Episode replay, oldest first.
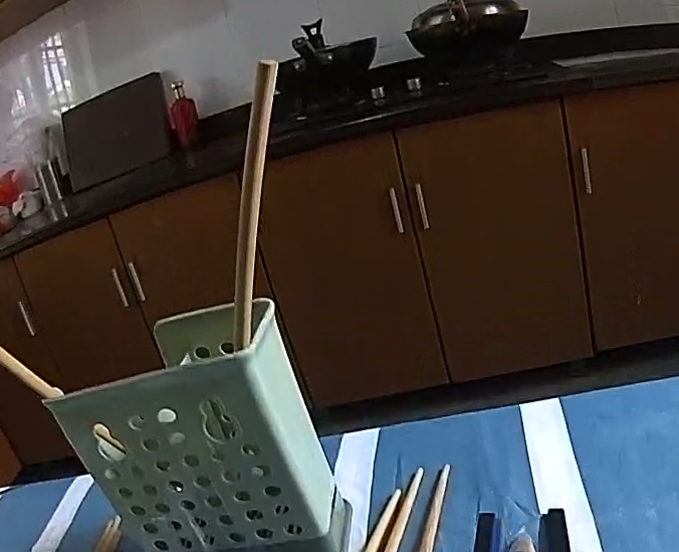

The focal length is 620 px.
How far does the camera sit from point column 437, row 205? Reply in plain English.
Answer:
The depth at point column 437, row 205 is 143 centimeters.
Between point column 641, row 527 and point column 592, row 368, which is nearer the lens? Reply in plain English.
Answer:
When point column 592, row 368 and point column 641, row 527 are compared by distance to the camera, the closer is point column 641, row 527.
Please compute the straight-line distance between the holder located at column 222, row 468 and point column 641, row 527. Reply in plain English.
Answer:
Point column 641, row 527 lies at a distance from the holder located at column 222, row 468 of about 23 centimeters.
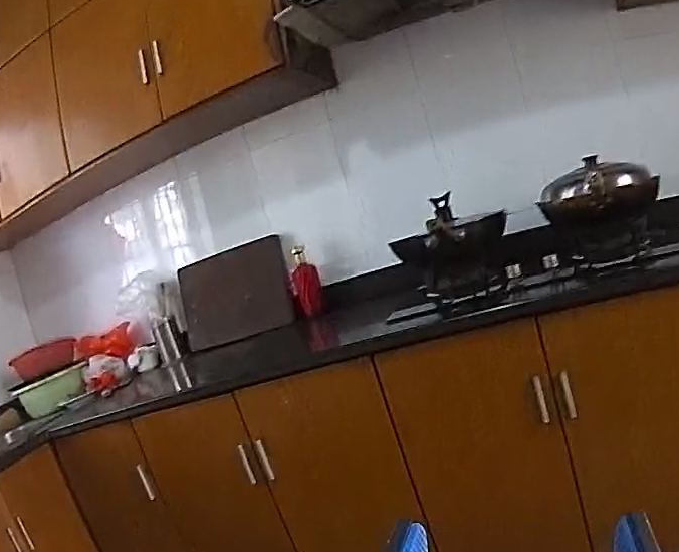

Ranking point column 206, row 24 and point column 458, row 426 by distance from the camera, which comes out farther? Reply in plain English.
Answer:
Of point column 206, row 24 and point column 458, row 426, the more remote from the camera is point column 206, row 24.
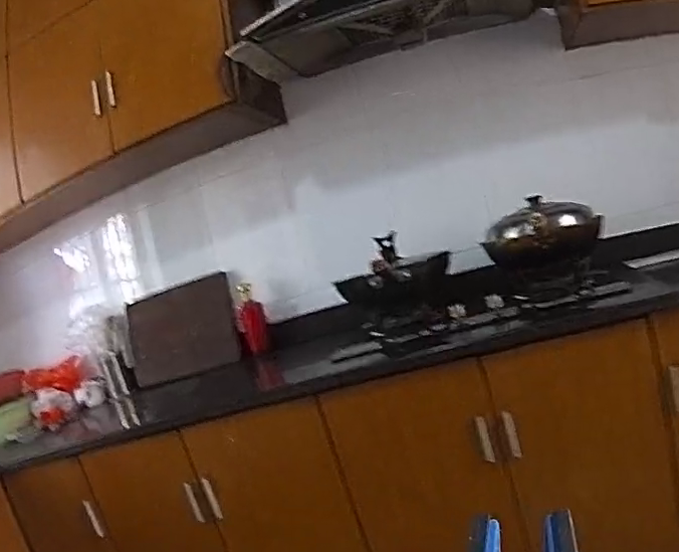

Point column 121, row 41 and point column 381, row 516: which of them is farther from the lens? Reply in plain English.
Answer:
From the camera's viewpoint, the farther of point column 121, row 41 and point column 381, row 516 is point column 121, row 41.
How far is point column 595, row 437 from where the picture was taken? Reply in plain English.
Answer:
The camera is separated from point column 595, row 437 by 126 centimeters.
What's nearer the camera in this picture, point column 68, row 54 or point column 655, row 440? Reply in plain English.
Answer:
Between point column 68, row 54 and point column 655, row 440, the one that comes first in depth is point column 655, row 440.
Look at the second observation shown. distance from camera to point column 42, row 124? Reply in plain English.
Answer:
The z-distance from the camera to point column 42, row 124 is 193 centimeters.
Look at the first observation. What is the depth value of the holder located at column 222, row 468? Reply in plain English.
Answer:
The holder located at column 222, row 468 is at a depth of 31 centimeters.
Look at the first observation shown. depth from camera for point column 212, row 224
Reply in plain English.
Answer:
From the lens, point column 212, row 224 is about 152 centimeters away.
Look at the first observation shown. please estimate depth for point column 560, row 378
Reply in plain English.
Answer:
Point column 560, row 378 sits 154 centimeters from the camera.
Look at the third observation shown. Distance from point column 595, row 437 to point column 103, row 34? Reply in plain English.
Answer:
As the crow flies, point column 103, row 34 to point column 595, row 437 is 179 centimeters.
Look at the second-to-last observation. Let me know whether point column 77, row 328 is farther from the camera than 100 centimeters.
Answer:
Yes.
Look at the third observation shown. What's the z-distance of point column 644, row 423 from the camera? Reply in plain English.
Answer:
Along the camera's viewing axis, point column 644, row 423 is 123 centimeters out.
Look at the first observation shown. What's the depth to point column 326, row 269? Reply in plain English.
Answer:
The picture puts point column 326, row 269 at a depth of 153 centimeters.
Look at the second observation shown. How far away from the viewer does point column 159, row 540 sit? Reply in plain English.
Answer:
Point column 159, row 540 has a depth from the camera of 174 centimeters.
